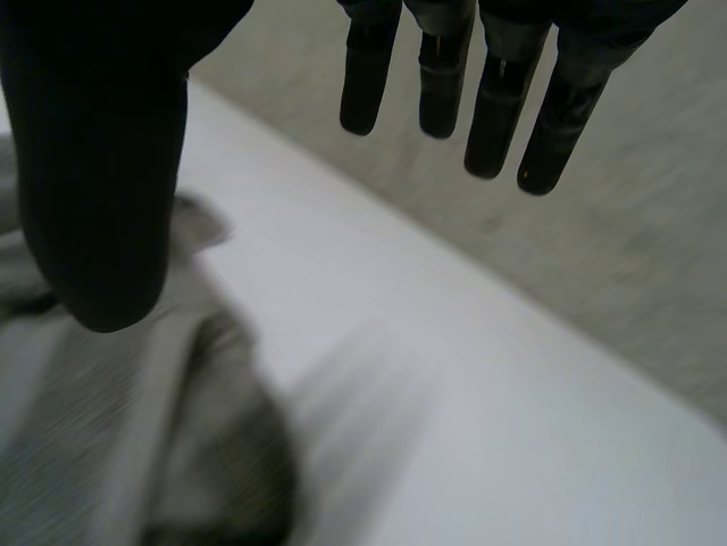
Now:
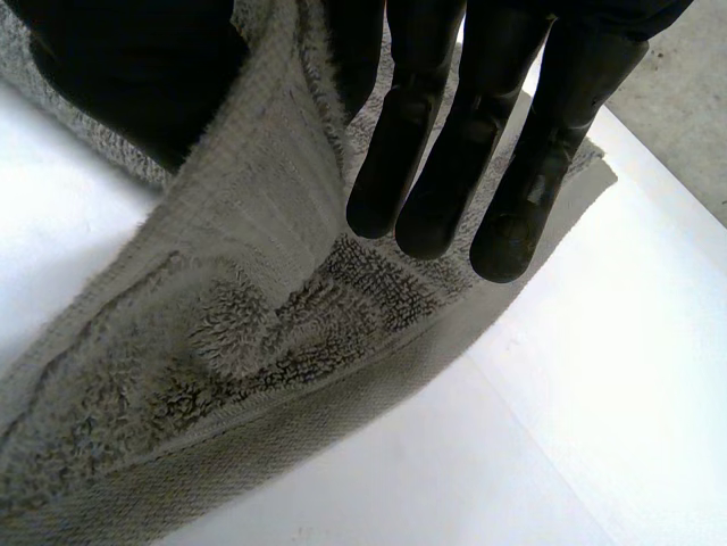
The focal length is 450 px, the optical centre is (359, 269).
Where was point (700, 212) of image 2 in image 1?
[563, 333]
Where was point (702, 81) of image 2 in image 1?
[530, 234]
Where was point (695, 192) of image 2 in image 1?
[555, 313]
